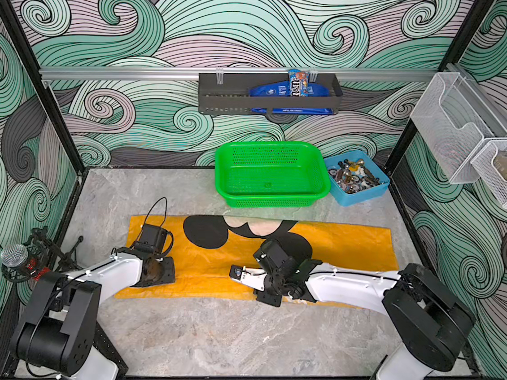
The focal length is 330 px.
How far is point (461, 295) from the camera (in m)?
0.913
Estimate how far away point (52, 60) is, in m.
0.958
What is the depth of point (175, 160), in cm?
124.9
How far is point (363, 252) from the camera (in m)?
1.007
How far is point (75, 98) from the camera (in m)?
1.057
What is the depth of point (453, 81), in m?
0.895
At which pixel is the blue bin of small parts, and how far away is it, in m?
(355, 177), 1.199 m
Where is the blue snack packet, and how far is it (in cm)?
(299, 84), 91.5 cm
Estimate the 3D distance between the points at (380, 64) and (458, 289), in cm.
68.6
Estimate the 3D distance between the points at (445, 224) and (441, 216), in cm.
3.3
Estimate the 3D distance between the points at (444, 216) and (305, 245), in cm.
42.2
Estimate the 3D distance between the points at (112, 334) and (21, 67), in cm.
78.7
